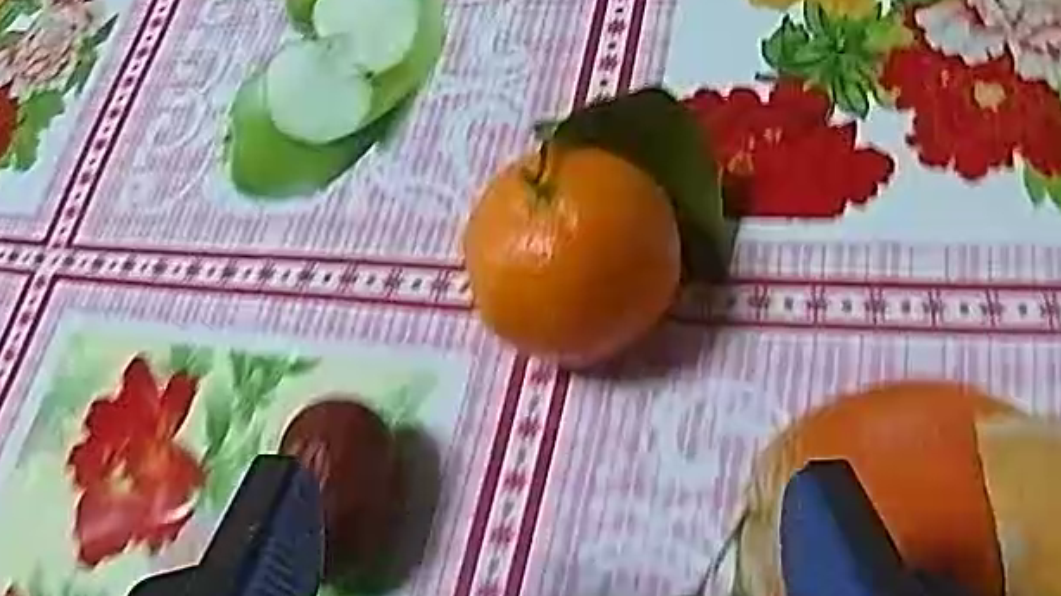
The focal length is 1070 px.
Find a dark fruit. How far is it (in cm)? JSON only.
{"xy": [344, 448], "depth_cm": 15.9}
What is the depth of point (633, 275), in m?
0.156
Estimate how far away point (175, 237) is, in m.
0.215
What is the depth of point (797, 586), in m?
0.108
